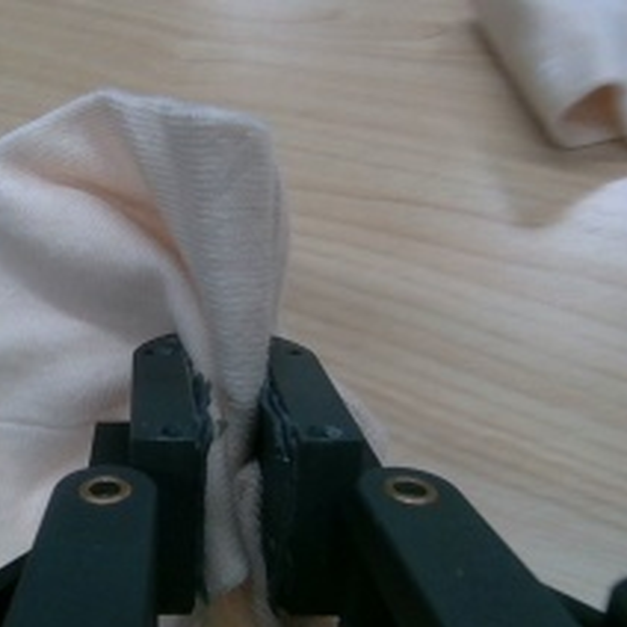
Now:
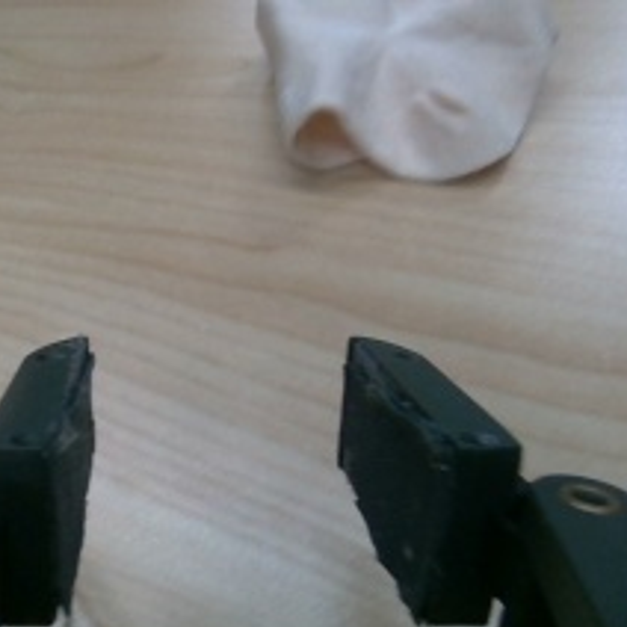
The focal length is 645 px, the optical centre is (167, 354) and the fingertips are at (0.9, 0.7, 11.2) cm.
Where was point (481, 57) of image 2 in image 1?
out of view
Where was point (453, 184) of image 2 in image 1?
out of view
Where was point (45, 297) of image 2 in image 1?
[294, 262]
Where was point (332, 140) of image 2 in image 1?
[592, 116]
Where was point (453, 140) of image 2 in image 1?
out of view
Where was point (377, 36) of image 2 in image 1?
out of view
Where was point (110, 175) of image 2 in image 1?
[325, 137]
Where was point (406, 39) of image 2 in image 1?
out of view
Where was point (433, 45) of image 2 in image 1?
out of view
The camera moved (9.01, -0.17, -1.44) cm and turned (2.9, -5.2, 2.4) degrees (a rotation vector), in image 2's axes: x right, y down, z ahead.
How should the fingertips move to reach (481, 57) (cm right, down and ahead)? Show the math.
Match in image 1: out of view, so can't triangulate
Depth ≈ 19.5 cm
Right of the camera ≈ 9.6 cm
Down from the camera ≈ -9.1 cm
Offset = (right, down, depth) - fingertips = (9.6, -9.1, 19.5) - (0.9, 0.7, 11.2) = (8.7, -9.8, 8.3) cm
Would the fingertips close on that exact spot? no
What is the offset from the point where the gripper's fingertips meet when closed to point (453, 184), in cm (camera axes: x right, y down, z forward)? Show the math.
Match in image 1: out of view, so can't triangulate
Depth ≈ 18.8 cm
Right of the camera = (x - centre x) · depth / focal length = (453 - 167) · 18.8 / 645 = 8.3 cm
Down from the camera = (y - centre y) · depth / focal length = (184 - 354) · 18.8 / 645 = -5.0 cm
Offset = (right, down, depth) - fingertips = (8.3, -5.0, 18.8) - (0.9, 0.7, 11.2) = (7.4, -5.7, 7.6) cm
Would the fingertips close on that exact spot? no
